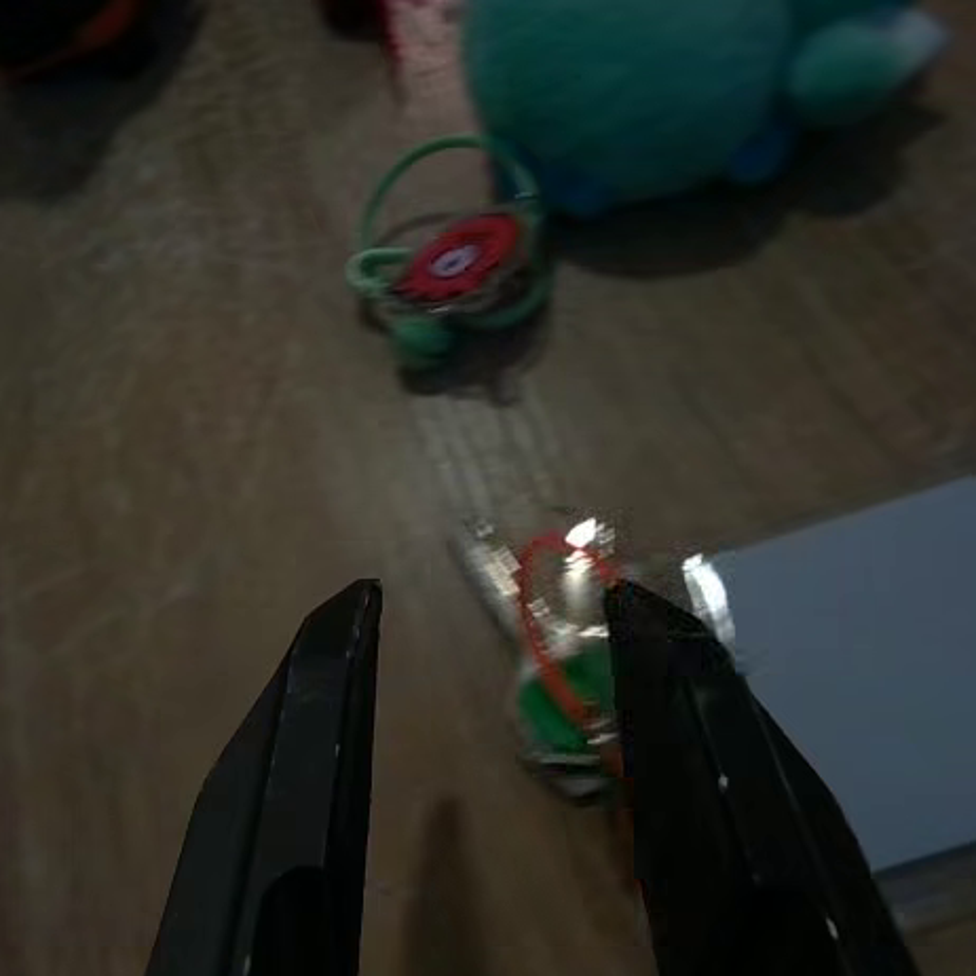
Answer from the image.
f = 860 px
Physically, the red disc seen at (465, 254) is about 3.1 cm in length.
